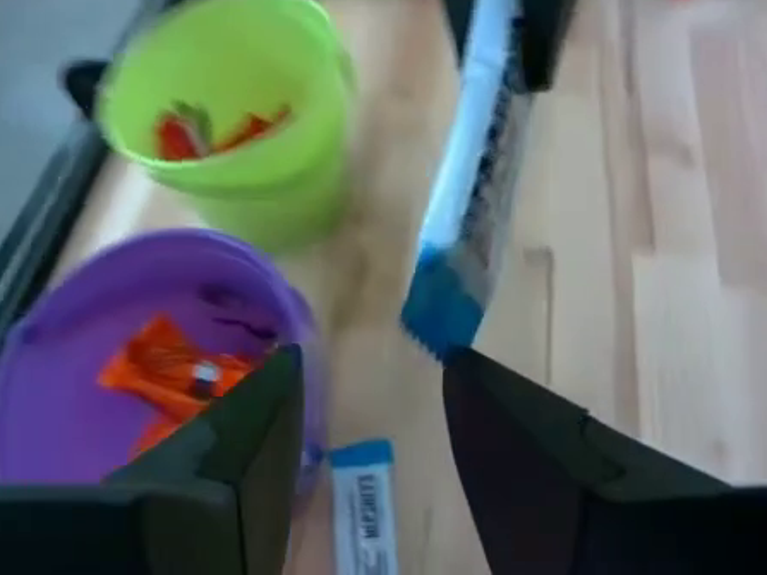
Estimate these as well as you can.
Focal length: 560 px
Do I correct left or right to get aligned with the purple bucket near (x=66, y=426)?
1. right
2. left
2
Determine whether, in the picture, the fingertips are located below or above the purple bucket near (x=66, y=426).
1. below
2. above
2
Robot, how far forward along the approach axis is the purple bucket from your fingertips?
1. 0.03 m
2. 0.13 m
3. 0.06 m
2
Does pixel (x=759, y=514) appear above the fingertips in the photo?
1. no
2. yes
1
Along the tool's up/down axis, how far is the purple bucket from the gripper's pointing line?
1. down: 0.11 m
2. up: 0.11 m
1
